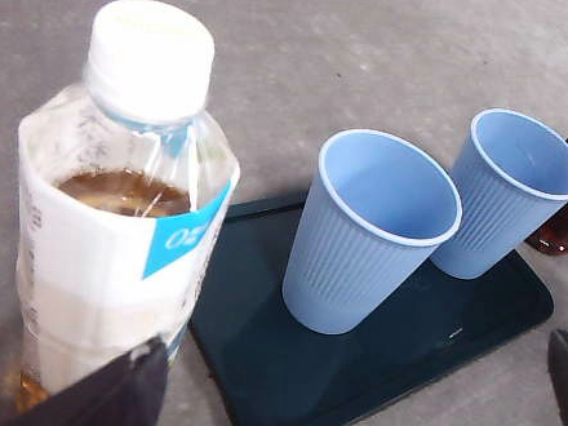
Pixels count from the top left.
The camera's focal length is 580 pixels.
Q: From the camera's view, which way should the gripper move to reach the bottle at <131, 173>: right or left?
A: Left.
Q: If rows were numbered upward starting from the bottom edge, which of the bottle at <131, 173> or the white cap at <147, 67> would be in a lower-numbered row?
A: The bottle.
